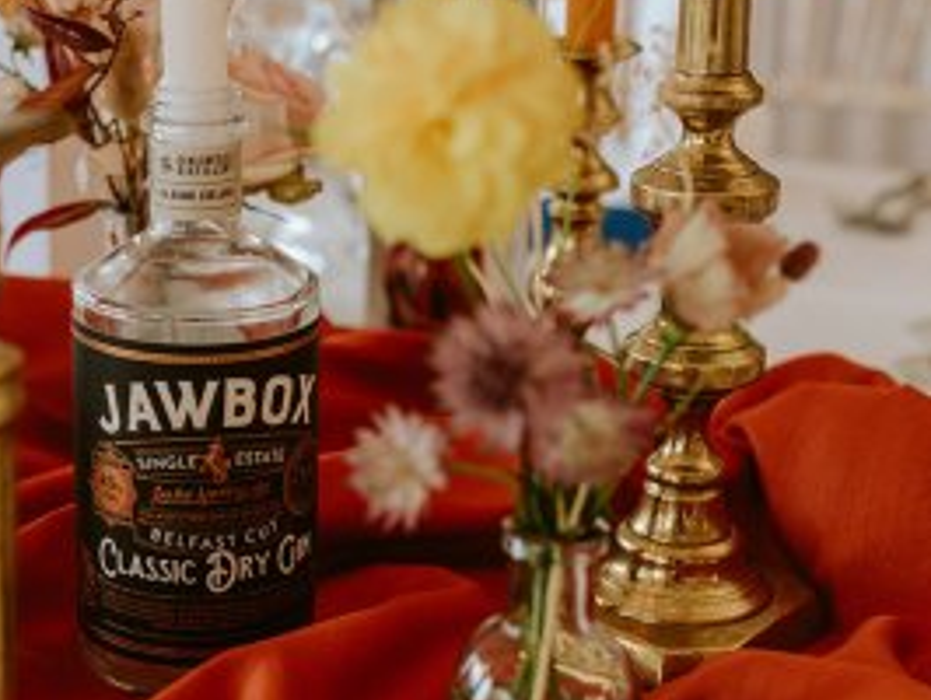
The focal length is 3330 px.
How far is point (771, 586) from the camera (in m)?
1.37
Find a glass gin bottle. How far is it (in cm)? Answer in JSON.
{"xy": [194, 421], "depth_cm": 123.1}
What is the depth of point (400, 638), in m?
1.29
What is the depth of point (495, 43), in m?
1.04
